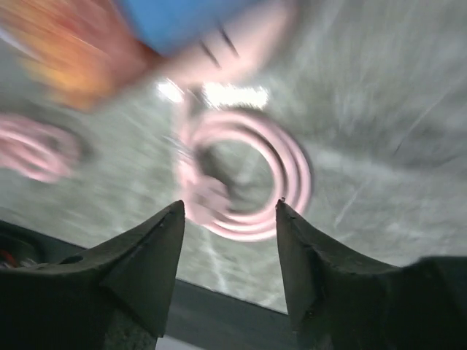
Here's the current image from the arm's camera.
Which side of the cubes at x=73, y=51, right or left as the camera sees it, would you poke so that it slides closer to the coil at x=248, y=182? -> left
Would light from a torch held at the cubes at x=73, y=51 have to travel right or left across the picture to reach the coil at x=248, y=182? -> right
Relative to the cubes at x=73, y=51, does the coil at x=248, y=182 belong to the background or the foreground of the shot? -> the background
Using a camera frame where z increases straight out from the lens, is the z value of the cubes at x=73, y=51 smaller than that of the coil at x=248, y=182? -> yes
